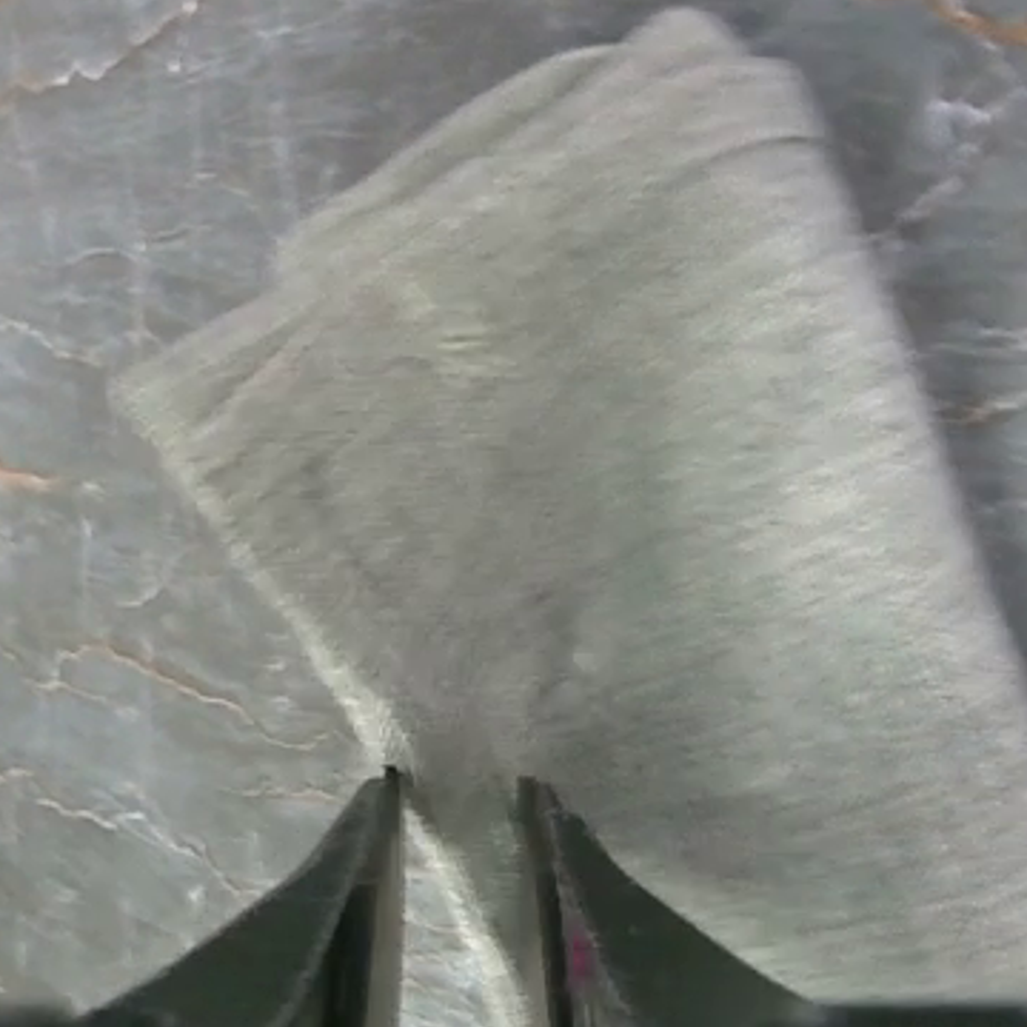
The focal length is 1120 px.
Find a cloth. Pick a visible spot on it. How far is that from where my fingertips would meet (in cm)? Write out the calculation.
Where the fingertips would meet: pixel (462, 809), depth ≈ 14.9 cm
Cloth: pixel (560, 437), depth ≈ 15.4 cm
Ahead = object depth − fingertip depth = 15.4 − 14.9 = 0.5 cm
Right of the fingertips ≈ 1.3 cm
Down from the fingertips ≈ -5.1 cm
Total distance = √(ahead² + right² + down²) = √(0.5² + 1.3² + (-5.1)²) = 5.3 cm
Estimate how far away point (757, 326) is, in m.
0.142
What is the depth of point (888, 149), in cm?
13.9
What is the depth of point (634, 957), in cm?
8.9
